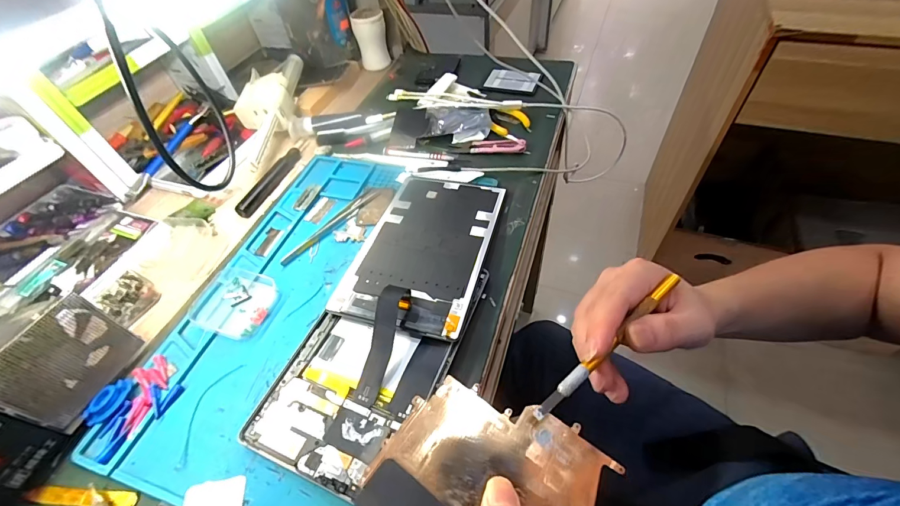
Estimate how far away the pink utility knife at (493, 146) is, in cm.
49.2
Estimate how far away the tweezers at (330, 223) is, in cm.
41.8
